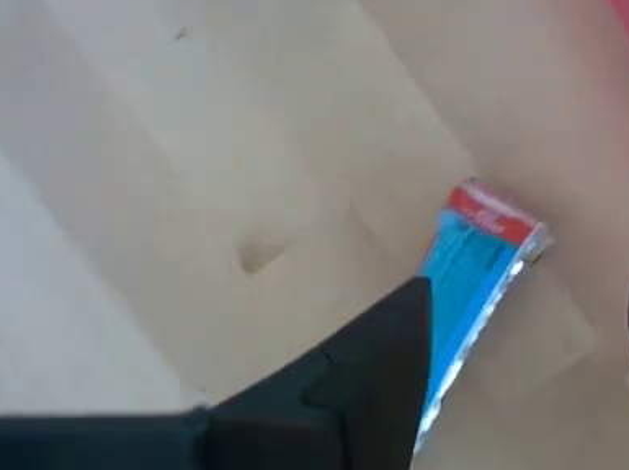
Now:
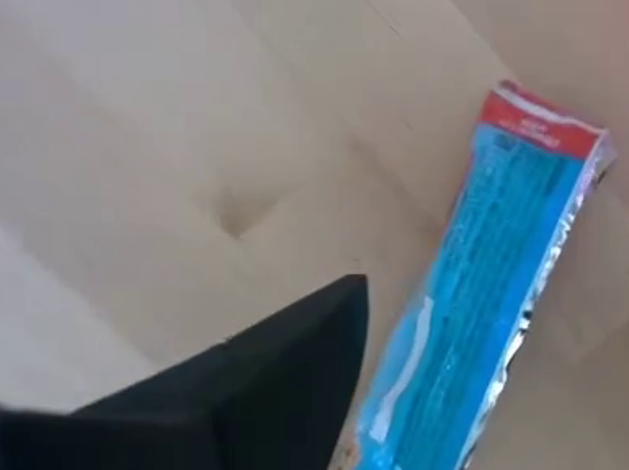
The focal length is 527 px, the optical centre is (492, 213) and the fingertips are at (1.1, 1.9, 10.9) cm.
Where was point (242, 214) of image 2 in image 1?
[255, 257]
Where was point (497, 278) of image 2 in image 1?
[437, 329]
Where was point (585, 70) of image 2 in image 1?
[533, 170]
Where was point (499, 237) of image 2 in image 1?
[446, 300]
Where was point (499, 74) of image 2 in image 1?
[464, 165]
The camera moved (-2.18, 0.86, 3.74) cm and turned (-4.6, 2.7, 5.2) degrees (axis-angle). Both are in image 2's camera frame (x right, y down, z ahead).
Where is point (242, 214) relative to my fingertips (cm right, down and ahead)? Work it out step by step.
Match in image 1: (255, 257)
Lens distortion: small
With the camera's turn undone = (255, 257) rotated by (4.6, -2.7, -5.2) degrees = (229, 238)
Parallax in y = 238 − 214 = 24 px
Pixels from centre = 238 − 213 = 25 px
Depth = (focal length × move down − pixels from centre × move ahead) / parallax = (527 × 0.86 − 25 × 3.74) / 24 = (453.22 − 93.5) / 24 = 359.72 / 24 = 15.0 cm
Right of the camera = (x − centre x) × depth / focal length = (242 − 492) × 15.0 / 527 = -7.1 cm
Down from the camera = (y − centre y) × depth / focal length = (214 − 213) × 15.0 / 527 = 0.0 cm
Offset = (right, down, depth) − fingertips = (-7.1, 0.0, 15.0) − (1.1, 1.9, 10.9) = (-8.2, -1.9, 4.1) cm
Would closing now pinch that exact spot? no
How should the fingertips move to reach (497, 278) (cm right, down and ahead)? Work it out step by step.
Match in image 1: (437, 329)
Lens distortion: small
With the camera's turn undone = (437, 329) rotated by (4.6, -2.7, -5.2) degrees = (422, 291)
Parallax in x = 422 − 497 = -75 px
Pixels from centre = 422 − 492 = -70 px
Depth = (focal length × move right − pixels from centre × move ahead) / parallax = (527 × (-2.18) − (-70) × 3.74) / (-75) = (-1148.86 − (-261.8)) / (-75) = -887.06 / (-75) = 11.8 cm
Right of the camera = (x − centre x) × depth / focal length = (497 − 492) × 11.8 / 527 = 0.1 cm
Down from the camera = (y − centre y) × depth / focal length = (278 − 213) × 11.8 / 527 = 1.5 cm
Offset = (right, down, depth) − fingertips = (0.1, 1.5, 11.8) − (1.1, 1.9, 10.9) = (-1.0, -0.4, 0.9) cm
Would closing now pinch that exact spot? maybe
